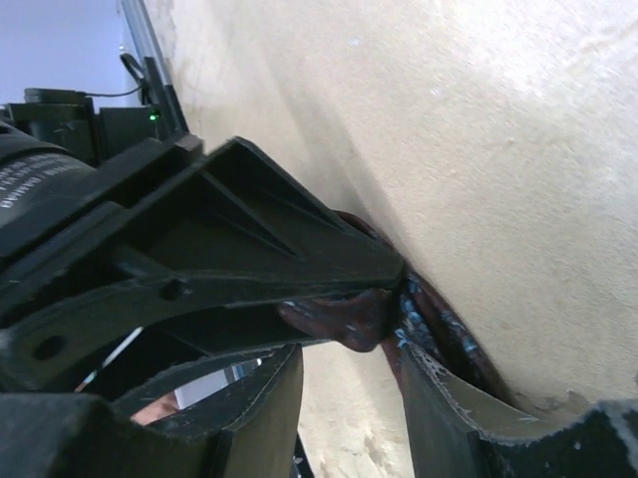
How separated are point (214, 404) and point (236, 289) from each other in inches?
2.11

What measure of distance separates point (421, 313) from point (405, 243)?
2.8 centimetres

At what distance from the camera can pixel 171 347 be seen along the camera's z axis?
167 mm

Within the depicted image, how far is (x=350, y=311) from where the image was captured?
165 mm

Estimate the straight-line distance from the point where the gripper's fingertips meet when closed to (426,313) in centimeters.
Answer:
3.3

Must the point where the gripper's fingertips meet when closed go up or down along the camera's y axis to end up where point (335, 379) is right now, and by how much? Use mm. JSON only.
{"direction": "down", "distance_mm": 42}

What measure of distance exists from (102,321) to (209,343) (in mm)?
54

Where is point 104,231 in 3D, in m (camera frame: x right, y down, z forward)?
(-0.061, -0.002, 0.128)

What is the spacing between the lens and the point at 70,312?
113mm

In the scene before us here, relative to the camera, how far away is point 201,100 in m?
0.396

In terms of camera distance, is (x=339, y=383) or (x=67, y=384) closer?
(x=67, y=384)

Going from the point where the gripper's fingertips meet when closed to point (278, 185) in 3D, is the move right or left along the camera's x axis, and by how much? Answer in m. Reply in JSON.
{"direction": "left", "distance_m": 0.025}

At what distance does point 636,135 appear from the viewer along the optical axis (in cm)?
8.8

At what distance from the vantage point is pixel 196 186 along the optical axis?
0.496ft

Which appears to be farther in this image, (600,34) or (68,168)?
(68,168)

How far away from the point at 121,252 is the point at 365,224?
9.6cm

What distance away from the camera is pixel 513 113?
114 millimetres

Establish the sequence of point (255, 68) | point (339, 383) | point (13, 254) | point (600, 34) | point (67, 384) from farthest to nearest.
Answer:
1. point (255, 68)
2. point (339, 383)
3. point (67, 384)
4. point (13, 254)
5. point (600, 34)

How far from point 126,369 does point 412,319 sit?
106mm

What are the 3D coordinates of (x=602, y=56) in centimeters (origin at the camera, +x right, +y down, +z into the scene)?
(6.4, -4.1, 9.2)

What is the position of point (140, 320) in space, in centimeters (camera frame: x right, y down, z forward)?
(-5.2, 2.4, 13.0)

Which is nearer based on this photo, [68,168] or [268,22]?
[68,168]

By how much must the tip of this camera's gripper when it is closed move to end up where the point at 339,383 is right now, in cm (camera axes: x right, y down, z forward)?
(0.2, 4.3, 9.5)

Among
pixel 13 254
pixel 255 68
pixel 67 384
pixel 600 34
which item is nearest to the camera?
pixel 600 34

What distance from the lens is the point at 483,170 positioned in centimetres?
12.7

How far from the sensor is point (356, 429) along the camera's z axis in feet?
0.758

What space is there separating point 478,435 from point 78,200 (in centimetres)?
12.8
